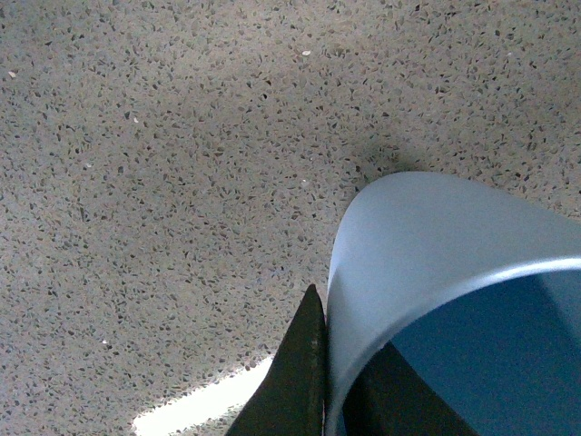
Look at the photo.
1. Say the depth of pixel (199, 220). I need it in cm.
17.6
2. Depth estimate for pixel (45, 340), please. I need it in cm.
19.0
3. What distance is pixel (58, 289) from the camera at? I need it in cm.
18.6
4. How far is pixel (285, 299) from where the picture was taken? I need it in cm.
18.0
